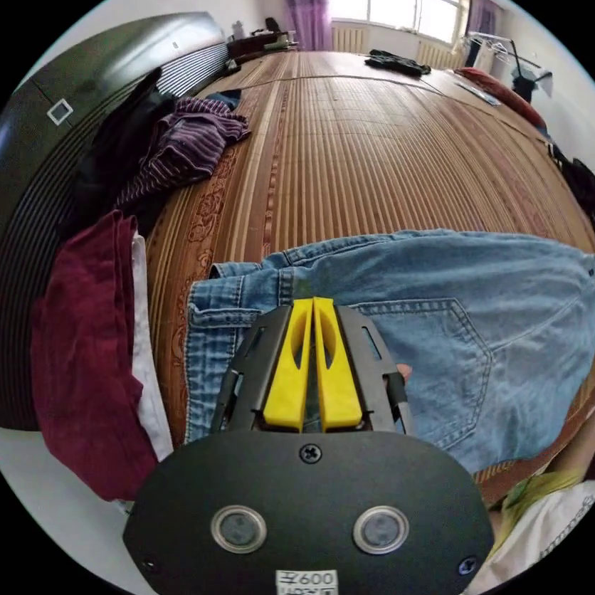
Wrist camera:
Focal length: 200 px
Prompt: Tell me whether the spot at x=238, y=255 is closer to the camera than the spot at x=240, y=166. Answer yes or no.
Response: Yes.

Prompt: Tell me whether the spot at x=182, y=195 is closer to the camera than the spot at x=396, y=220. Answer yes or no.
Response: No.

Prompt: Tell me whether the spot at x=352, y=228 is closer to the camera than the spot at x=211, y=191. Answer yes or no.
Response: Yes.

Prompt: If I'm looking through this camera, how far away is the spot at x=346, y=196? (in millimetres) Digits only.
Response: 344

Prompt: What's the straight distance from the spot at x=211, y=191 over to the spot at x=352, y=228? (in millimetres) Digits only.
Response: 311

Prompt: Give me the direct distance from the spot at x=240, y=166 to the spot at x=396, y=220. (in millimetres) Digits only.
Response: 359

